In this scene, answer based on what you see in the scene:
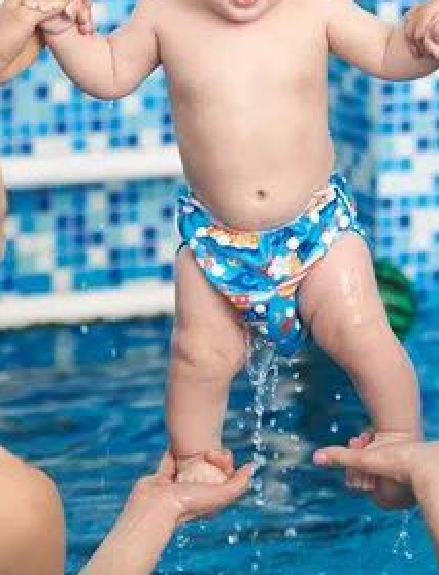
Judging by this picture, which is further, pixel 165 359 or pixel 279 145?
pixel 165 359

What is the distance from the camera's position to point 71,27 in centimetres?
359

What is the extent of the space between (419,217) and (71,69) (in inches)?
136

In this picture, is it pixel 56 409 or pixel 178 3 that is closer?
pixel 178 3

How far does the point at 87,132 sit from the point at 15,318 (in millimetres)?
617

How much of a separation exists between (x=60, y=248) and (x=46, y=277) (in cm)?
11

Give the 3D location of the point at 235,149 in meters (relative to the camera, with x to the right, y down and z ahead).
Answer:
(0.03, -0.24, 3.93)

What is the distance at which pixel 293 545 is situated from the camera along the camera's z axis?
5.34 m

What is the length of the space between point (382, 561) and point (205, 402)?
142cm

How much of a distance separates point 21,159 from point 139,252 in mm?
596

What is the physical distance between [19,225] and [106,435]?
113 cm

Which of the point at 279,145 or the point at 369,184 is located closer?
the point at 279,145

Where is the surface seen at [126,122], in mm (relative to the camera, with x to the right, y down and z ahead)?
(-288, -511, 6865)

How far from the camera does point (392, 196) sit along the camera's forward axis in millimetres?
6970

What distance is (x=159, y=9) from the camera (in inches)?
153

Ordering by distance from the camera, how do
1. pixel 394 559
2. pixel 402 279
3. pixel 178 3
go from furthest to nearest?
1. pixel 402 279
2. pixel 394 559
3. pixel 178 3

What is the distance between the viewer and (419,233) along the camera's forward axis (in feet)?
23.1

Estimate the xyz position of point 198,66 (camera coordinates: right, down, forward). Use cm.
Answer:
(-4, -39, 390)

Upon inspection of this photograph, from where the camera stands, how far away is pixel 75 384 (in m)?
6.36

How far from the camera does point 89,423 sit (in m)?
6.06

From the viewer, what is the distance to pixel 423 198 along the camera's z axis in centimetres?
702

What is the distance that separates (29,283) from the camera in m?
6.97

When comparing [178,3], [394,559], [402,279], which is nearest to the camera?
[178,3]
